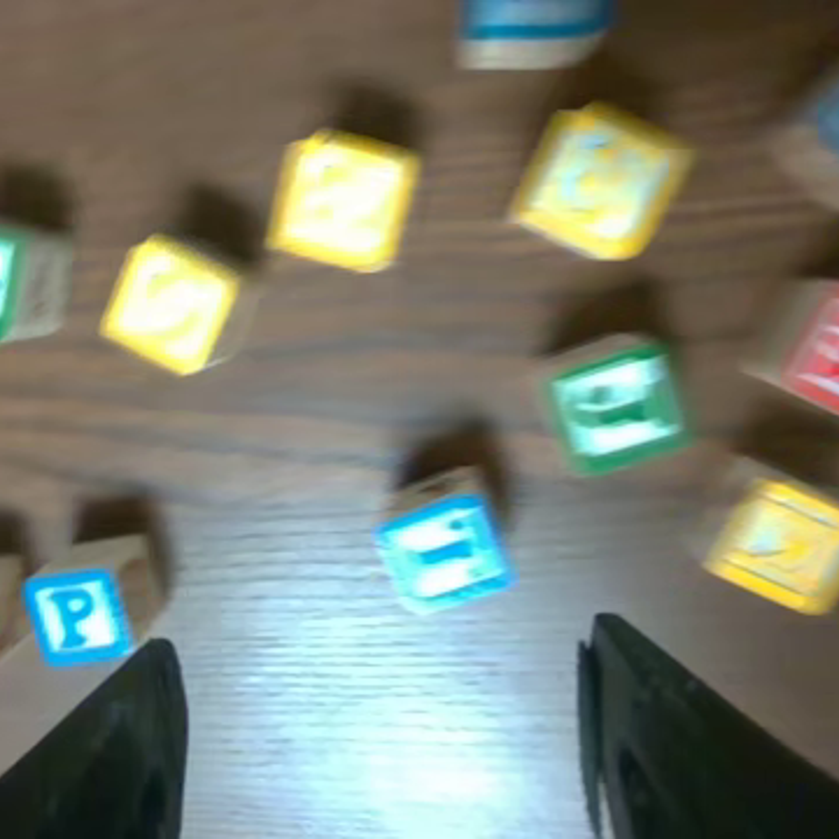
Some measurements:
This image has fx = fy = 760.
<question>With pixel rows counted downward from the top edge, which has the larger row number, the yellow block at x=793, y=546 or the yellow cube at x=607, y=173?</question>
<answer>the yellow block</answer>
<question>With pixel x increasing to the right, is the yellow cube at x=607, y=173's x-coordinate minus the image centre's x negative or positive?</question>
<answer>positive</answer>
<question>Is the yellow cube at x=607, y=173's pixel column index in the image lower than the yellow block at x=793, y=546's?</question>
<answer>yes</answer>
